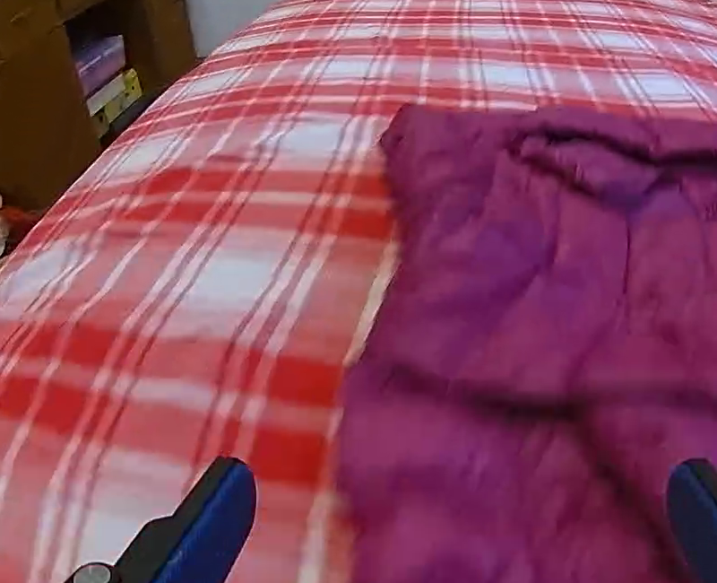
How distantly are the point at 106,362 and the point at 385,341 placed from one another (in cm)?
15.6

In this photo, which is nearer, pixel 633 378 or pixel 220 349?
pixel 633 378

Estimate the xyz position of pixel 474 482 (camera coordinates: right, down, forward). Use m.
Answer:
(0.038, 0.065, 0.178)

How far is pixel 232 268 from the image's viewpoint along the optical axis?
322 mm

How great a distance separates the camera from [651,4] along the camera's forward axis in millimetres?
781

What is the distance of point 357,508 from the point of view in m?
0.191

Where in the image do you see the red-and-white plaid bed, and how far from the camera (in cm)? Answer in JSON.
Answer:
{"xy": [138, 319], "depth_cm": 29.8}

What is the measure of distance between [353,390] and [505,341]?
6.4 cm

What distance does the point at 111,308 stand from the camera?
1.013 ft

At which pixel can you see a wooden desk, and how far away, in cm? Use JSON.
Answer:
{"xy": [33, 76], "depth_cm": 128.4}

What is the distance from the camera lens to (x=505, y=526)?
16.5 centimetres

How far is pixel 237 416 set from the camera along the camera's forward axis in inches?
9.45

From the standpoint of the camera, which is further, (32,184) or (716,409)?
(32,184)

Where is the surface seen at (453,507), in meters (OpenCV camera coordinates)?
(0.030, 0.072, 0.174)

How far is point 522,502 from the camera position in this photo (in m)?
0.170

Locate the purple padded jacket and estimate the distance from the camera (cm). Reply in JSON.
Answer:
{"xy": [679, 335], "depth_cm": 21.3}

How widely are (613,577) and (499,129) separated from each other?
29.4cm

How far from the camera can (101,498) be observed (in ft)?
0.698

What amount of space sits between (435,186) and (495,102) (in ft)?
0.711

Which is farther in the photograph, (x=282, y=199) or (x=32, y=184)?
(x=32, y=184)
